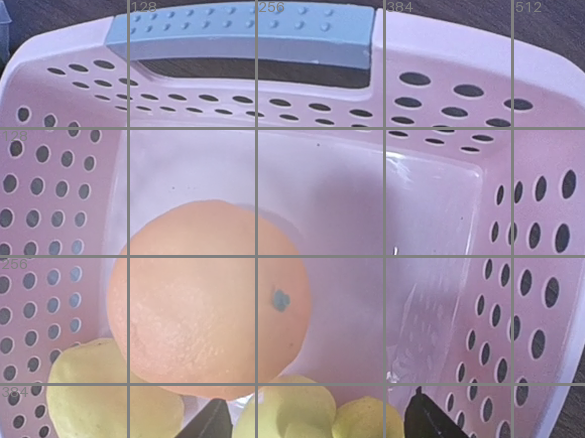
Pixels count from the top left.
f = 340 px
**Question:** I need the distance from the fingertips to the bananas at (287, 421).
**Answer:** Approximately 0.014 m.

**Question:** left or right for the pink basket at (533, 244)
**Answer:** Right.

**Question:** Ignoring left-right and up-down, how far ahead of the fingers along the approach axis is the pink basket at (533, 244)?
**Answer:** Approximately 0.019 m.

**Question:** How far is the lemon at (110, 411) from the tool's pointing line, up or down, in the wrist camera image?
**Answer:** Down by 0.029 m.

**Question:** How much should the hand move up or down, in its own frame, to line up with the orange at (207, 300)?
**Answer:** Up by 0.033 m.

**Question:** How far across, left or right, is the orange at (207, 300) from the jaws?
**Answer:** Left by 0.031 m.

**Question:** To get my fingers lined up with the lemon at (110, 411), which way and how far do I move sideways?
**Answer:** Left by 0.087 m.

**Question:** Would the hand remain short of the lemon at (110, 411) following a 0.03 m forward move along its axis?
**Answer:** Nope.

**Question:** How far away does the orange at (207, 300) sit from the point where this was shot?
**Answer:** Approximately 0.092 m.

